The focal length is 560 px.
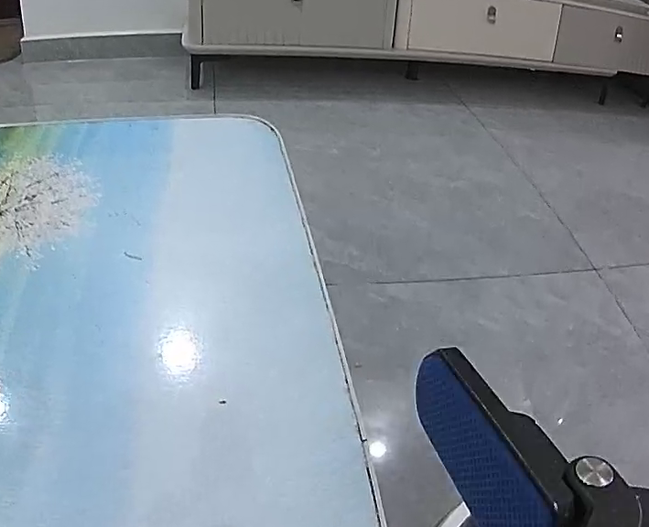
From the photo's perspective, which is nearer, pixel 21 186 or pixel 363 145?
pixel 21 186

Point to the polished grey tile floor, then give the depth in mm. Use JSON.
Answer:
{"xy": [557, 242], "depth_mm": 1214}

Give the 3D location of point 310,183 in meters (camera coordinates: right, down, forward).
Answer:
(-0.030, -0.181, 1.282)

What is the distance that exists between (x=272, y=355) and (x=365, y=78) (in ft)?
5.518

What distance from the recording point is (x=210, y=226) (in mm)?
344

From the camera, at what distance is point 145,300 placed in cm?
28.8

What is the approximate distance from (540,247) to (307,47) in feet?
2.970

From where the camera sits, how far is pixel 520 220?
4.157 feet

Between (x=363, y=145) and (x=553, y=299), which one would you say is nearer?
(x=553, y=299)

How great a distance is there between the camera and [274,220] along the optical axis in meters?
0.355

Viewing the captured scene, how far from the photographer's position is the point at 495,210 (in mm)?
1280

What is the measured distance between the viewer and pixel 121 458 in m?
0.216

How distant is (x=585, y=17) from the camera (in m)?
1.690

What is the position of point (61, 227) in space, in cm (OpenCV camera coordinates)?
(-16.3, -2.1, 32.4)

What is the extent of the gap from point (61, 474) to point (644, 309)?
3.861 feet

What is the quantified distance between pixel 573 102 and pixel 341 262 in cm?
135.7

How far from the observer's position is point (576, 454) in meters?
0.791

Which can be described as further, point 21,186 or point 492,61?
point 492,61
